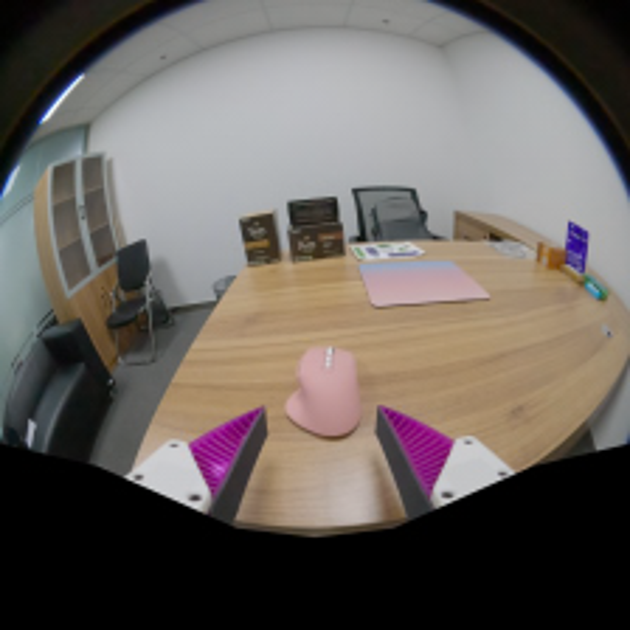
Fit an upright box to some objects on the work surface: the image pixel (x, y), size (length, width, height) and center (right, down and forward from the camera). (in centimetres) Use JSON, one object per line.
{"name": "pink computer mouse", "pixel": [327, 397], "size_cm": [9.6, 7.5, 3.8], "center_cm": [1.0, 8.2, 25.8]}

